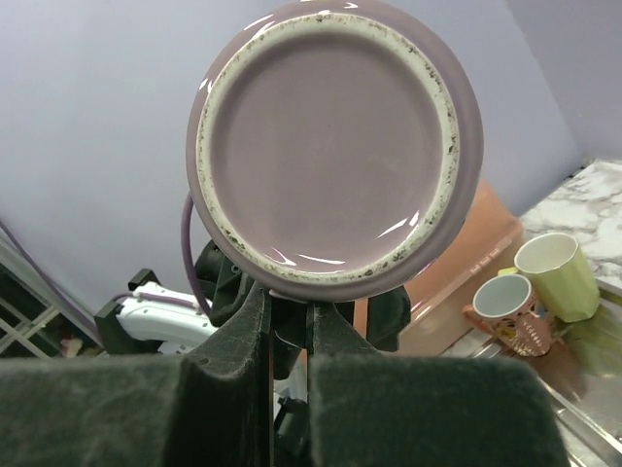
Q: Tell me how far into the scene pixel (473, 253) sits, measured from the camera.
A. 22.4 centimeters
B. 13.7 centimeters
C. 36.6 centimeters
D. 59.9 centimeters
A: D
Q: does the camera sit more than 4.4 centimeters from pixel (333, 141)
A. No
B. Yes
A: B
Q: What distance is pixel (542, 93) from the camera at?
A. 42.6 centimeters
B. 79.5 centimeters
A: B
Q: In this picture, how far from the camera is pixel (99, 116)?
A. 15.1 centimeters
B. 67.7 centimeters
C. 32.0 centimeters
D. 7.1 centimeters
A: B
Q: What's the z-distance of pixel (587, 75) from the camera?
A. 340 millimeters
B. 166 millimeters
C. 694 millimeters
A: C
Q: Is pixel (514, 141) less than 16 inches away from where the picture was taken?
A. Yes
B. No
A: B
